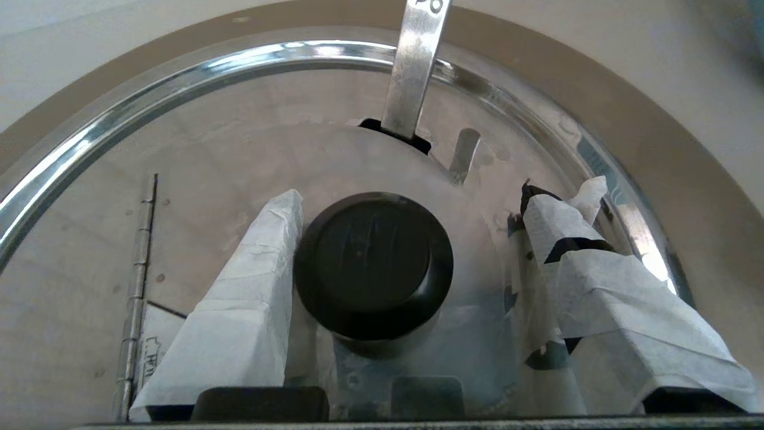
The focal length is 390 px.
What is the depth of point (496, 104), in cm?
15.8
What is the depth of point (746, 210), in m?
0.134
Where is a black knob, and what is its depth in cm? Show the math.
Location: (373, 262)
Endpoints: (370, 192), (377, 340)
Size in pixels = √((377 - 370)² + (340 - 192)²) = 148 px
Physical size ≈ 4.2 cm
Depth = focal length × physical size / size in pixels = 390 × 4.2 / 148 = 11.1 cm
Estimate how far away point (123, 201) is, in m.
0.147
